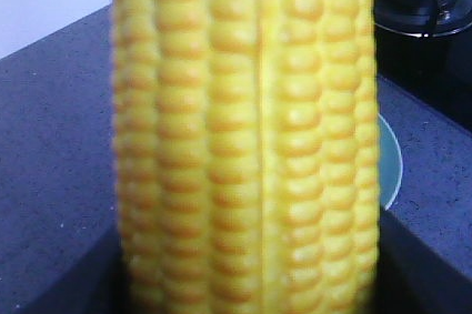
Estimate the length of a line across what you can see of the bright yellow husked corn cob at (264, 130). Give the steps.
Real size ≈ 4.6 cm
Endpoints: (114, 130), (378, 130)
Apparent size = 378 − 114 = 264 px
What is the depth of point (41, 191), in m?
0.50
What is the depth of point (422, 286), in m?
0.08
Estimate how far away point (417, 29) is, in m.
0.64
